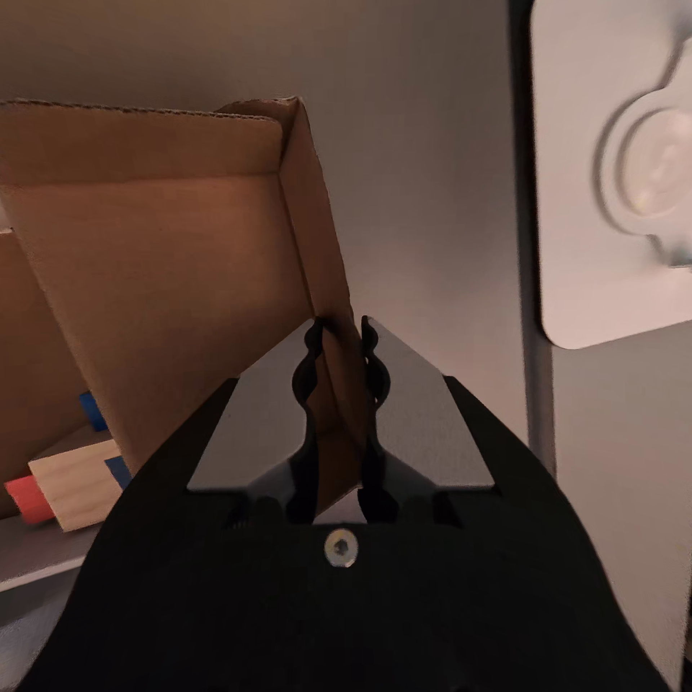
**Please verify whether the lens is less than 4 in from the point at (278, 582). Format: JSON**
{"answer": true}

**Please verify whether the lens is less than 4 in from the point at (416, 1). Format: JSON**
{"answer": false}

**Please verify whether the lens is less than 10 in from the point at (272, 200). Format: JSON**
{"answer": true}

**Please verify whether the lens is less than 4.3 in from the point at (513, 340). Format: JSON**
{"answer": false}

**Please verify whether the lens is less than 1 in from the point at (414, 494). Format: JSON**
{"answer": false}

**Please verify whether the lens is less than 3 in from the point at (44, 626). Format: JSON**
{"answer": false}

